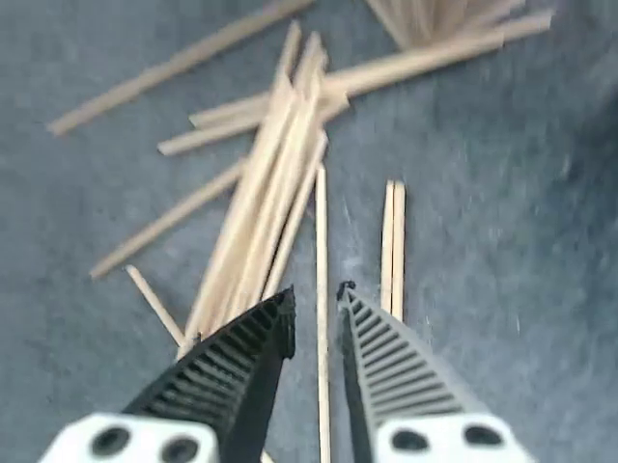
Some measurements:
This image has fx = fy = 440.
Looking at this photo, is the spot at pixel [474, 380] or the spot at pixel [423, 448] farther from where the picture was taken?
spot at pixel [474, 380]

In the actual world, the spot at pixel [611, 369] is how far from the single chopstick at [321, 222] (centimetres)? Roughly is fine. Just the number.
17

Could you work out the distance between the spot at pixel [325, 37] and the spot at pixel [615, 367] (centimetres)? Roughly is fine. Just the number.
23

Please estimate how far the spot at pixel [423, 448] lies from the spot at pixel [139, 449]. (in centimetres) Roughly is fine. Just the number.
5

